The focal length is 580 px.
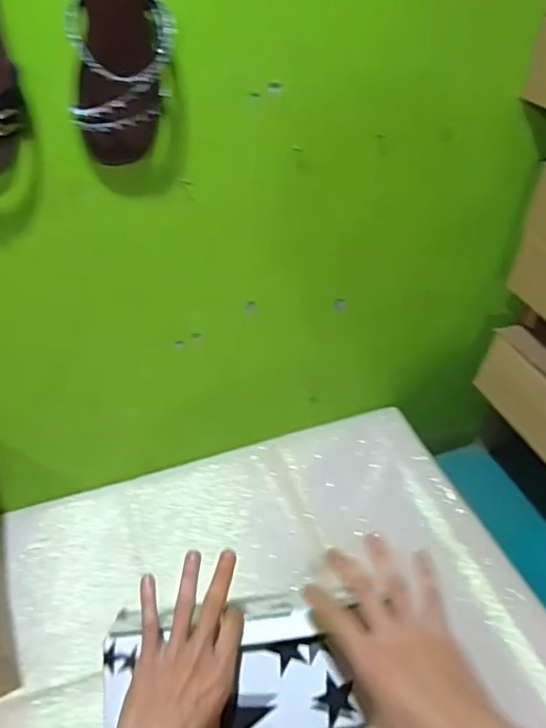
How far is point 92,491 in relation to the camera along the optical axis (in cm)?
97.7

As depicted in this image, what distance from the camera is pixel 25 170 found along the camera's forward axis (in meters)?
0.61

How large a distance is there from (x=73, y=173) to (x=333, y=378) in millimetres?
587

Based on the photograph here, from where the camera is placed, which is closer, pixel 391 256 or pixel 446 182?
pixel 446 182

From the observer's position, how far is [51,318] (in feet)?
3.01

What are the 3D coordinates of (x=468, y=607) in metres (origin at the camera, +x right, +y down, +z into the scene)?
(0.273, 0.338, 0.859)

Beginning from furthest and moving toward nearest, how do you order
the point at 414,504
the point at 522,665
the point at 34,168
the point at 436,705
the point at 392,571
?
the point at 414,504 → the point at 522,665 → the point at 34,168 → the point at 392,571 → the point at 436,705

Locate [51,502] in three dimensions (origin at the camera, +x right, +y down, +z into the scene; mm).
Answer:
(-358, 222, 941)

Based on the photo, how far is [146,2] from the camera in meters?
0.52

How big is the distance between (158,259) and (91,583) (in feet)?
1.73

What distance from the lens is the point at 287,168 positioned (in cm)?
73.1

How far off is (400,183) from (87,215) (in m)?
0.48

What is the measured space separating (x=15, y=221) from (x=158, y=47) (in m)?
0.26

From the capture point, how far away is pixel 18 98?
53.5 centimetres

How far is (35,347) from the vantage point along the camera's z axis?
0.92m

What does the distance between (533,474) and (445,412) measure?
0.22 meters

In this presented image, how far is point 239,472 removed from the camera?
40.47 inches

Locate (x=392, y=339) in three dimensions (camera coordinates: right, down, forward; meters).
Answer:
(0.212, -0.045, 1.040)

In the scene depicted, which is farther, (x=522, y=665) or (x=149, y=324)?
(x=149, y=324)

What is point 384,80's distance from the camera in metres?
0.68

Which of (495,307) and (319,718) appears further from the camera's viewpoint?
(495,307)

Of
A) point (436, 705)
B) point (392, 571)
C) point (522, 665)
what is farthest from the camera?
point (522, 665)

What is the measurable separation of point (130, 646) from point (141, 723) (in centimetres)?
8.1
